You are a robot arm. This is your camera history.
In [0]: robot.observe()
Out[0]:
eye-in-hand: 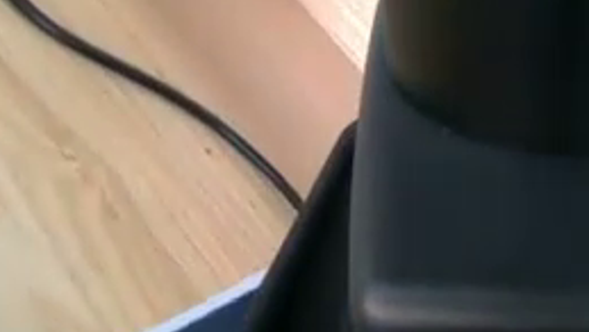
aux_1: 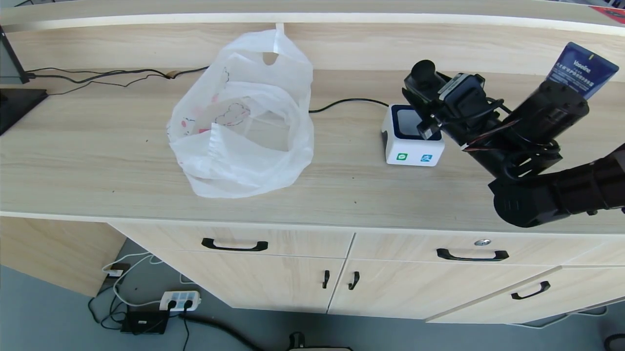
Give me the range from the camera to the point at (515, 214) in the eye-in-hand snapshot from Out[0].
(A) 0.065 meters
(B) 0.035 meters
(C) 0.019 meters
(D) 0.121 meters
(A)
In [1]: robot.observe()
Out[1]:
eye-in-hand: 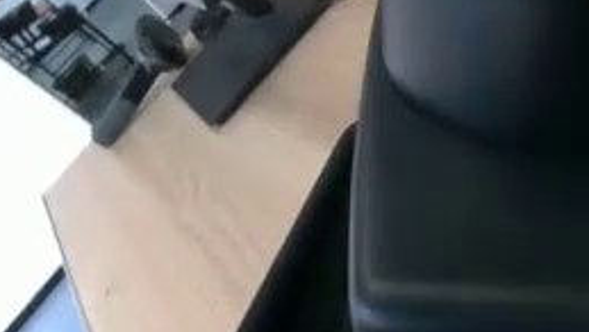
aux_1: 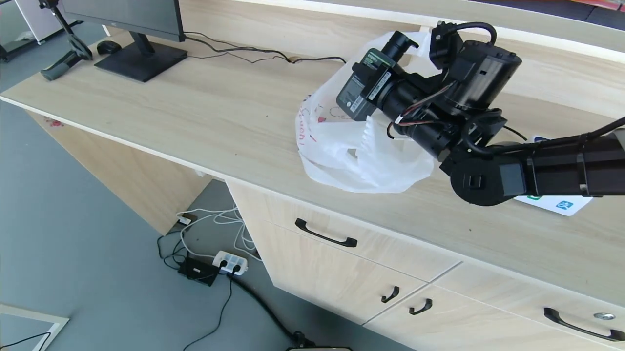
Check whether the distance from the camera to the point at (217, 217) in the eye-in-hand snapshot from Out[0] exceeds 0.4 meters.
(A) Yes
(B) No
(B)
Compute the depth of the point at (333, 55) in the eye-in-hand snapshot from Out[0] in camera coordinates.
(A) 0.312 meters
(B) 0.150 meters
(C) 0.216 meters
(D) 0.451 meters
(D)
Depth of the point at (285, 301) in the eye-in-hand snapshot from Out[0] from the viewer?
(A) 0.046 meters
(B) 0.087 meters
(B)
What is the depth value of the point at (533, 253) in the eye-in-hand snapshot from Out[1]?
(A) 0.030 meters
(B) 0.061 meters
(B)
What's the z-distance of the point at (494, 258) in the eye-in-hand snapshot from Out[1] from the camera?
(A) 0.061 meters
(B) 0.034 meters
(A)
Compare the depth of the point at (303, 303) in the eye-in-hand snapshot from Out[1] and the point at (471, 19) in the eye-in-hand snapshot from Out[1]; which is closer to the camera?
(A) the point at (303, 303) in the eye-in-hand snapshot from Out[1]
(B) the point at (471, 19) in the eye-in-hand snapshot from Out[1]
(B)
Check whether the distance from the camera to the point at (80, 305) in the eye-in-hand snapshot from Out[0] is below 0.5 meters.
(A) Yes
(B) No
(A)
